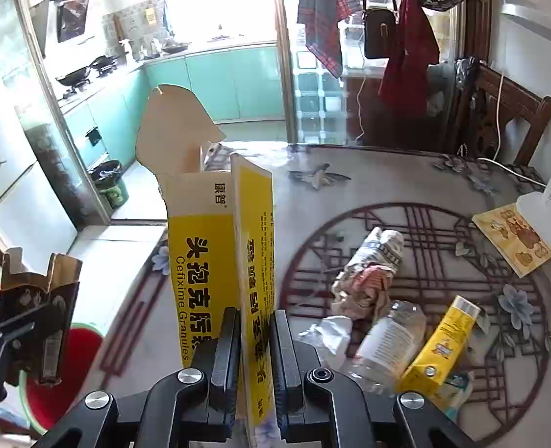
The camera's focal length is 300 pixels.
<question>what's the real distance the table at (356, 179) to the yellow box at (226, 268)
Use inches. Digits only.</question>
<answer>20.6</answer>
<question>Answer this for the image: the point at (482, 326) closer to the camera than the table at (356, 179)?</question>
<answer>yes</answer>
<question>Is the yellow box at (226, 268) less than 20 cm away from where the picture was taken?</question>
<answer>yes</answer>
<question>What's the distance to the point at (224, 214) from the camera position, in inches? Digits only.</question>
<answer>4.9</answer>
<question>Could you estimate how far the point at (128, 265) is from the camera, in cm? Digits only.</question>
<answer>150.8</answer>
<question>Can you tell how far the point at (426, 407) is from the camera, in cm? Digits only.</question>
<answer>6.2</answer>
